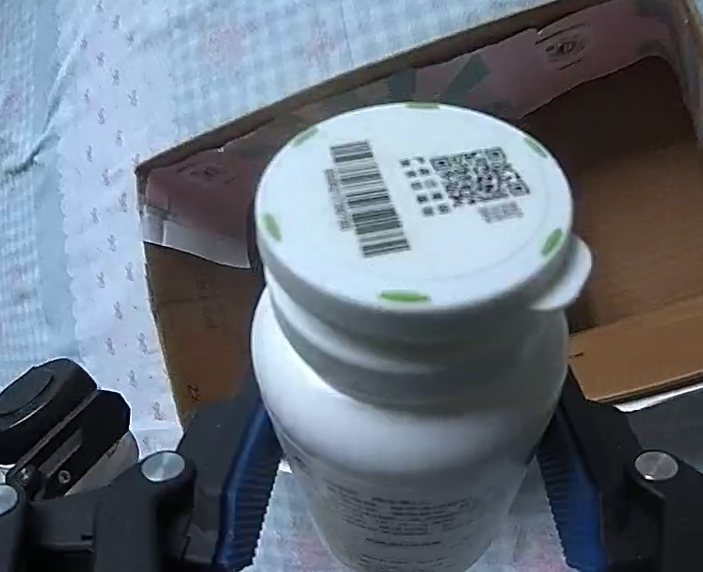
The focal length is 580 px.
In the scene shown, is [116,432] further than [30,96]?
No

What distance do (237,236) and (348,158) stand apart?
0.308m

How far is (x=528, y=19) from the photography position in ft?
0.716

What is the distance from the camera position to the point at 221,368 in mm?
348

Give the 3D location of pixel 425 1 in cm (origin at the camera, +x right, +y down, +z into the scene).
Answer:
(4.5, -17.9, 33.2)

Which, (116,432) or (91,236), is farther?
(91,236)

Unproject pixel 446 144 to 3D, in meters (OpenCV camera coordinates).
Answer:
(0.013, -0.020, 0.080)

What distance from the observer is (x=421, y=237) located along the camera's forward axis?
2.75 inches

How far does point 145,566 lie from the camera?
0.211 feet

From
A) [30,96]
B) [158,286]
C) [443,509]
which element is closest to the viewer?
[443,509]

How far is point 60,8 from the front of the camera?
52.9 centimetres

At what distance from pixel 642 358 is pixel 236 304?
0.247 m

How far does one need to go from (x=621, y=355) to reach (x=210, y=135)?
236 millimetres

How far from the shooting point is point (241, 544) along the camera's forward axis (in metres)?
0.082

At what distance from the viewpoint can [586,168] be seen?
0.952 ft

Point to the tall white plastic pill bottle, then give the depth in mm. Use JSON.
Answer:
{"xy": [403, 367], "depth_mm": 73}

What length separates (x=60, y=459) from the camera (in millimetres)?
171

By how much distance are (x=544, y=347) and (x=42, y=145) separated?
1.970ft
